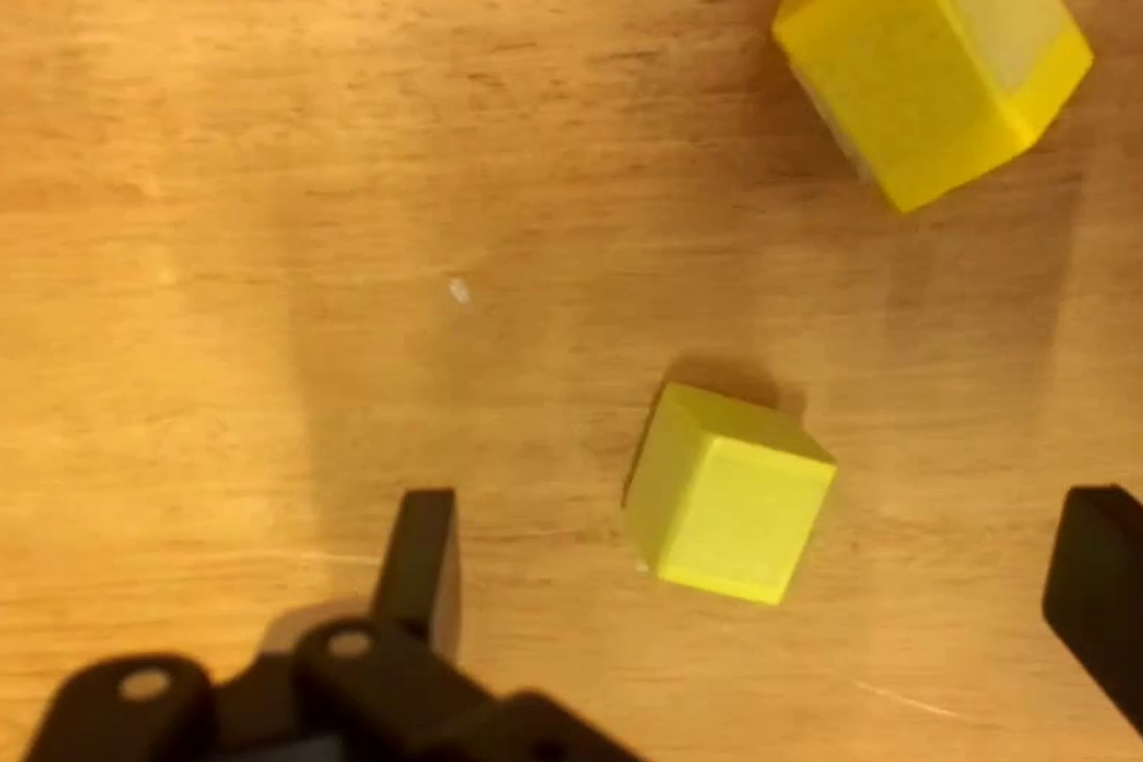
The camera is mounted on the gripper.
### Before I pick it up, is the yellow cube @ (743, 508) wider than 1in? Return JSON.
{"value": true}

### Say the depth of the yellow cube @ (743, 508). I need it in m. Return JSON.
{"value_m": 0.215}

